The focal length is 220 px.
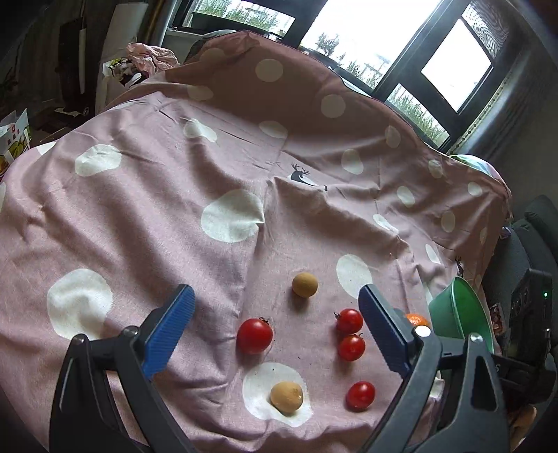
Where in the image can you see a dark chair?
[537,227]

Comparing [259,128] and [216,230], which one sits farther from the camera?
[259,128]

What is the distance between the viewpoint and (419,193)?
1.768ft

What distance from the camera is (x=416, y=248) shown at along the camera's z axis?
42.1 centimetres

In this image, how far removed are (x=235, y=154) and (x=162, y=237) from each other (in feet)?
0.67

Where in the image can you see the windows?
(366, 31)

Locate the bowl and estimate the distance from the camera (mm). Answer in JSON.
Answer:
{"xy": [453, 313], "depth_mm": 208}

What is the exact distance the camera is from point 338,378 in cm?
17.0

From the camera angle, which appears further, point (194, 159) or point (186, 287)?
point (194, 159)

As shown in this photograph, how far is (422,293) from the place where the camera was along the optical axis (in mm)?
272

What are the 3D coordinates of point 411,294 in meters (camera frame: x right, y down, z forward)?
(0.202, 0.102, 0.272)

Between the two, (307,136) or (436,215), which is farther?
(436,215)

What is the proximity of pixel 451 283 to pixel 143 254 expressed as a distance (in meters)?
0.40

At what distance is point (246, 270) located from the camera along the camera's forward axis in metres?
0.17

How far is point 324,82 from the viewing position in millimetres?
450

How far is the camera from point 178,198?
0.699ft

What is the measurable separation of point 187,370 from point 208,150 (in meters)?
0.26

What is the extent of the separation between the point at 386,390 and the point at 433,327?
5.11 inches

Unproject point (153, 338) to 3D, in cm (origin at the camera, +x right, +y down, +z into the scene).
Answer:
(-4.9, 4.3, 6.4)

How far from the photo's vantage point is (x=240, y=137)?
367 millimetres
